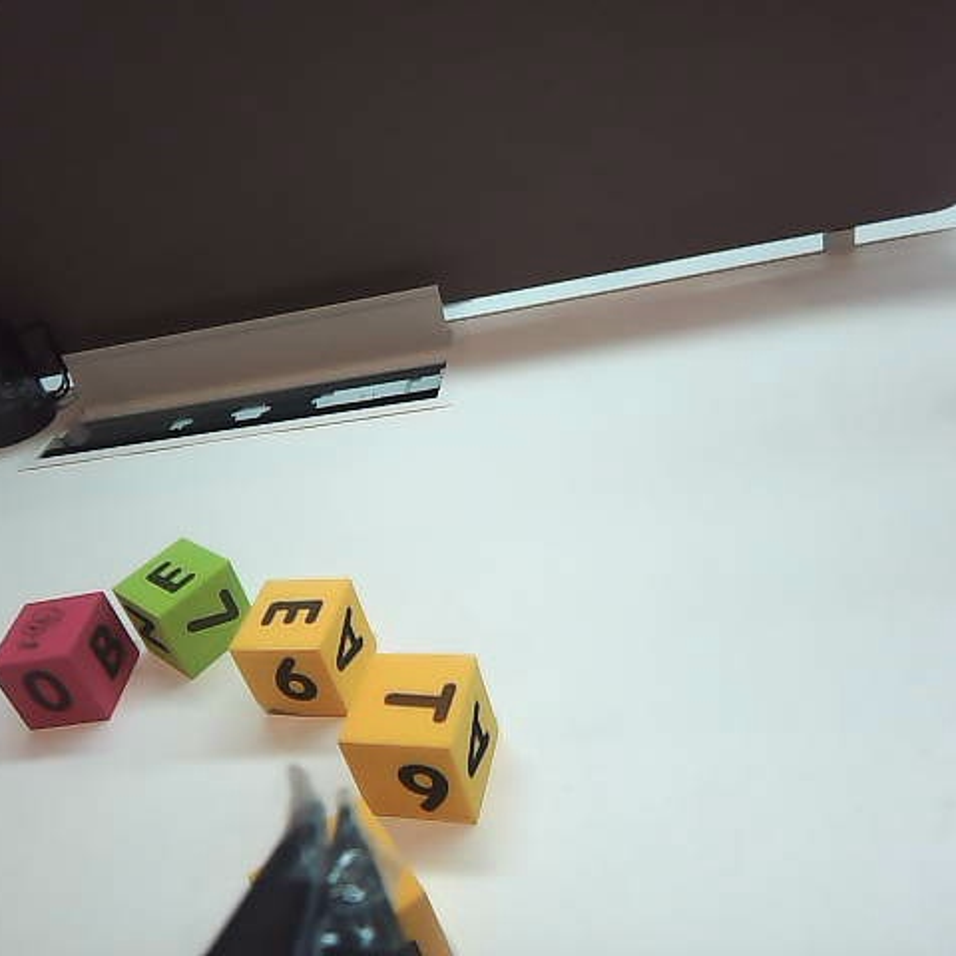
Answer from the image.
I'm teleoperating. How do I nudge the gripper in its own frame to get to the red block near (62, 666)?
182 millimetres to the left, then 257 millimetres down, then 292 millimetres forward
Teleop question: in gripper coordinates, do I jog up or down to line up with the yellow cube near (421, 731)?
Down
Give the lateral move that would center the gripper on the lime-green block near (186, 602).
122 millimetres to the left
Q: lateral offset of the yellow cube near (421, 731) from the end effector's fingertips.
9 millimetres to the right
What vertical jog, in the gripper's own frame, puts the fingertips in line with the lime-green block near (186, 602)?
239 millimetres down
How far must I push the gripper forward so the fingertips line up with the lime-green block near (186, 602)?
Roughly 324 millimetres
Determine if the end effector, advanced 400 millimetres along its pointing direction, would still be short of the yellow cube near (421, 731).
No
